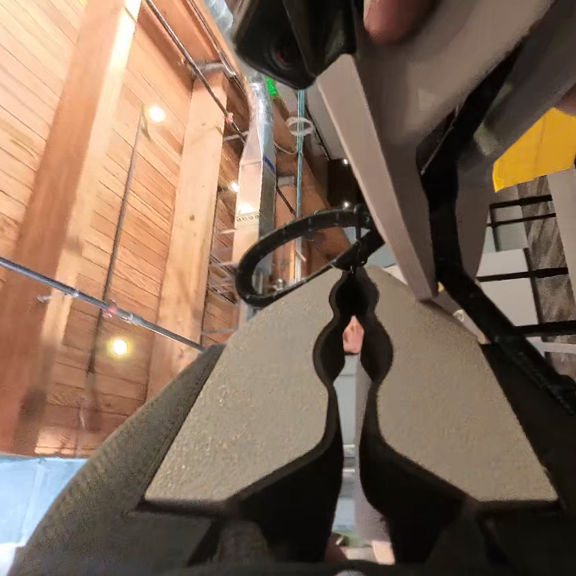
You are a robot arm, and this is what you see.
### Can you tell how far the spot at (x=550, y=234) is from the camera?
3.55 m

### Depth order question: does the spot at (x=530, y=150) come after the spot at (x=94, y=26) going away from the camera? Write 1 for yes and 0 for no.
0

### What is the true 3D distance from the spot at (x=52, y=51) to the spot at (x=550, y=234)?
4.21 m

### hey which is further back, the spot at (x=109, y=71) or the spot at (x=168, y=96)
the spot at (x=168, y=96)

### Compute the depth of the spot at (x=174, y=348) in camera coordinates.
3.72 m

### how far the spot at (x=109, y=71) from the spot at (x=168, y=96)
1.32 m

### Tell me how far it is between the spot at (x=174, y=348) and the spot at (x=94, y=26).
2.53 m

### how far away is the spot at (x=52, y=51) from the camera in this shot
3.36 m

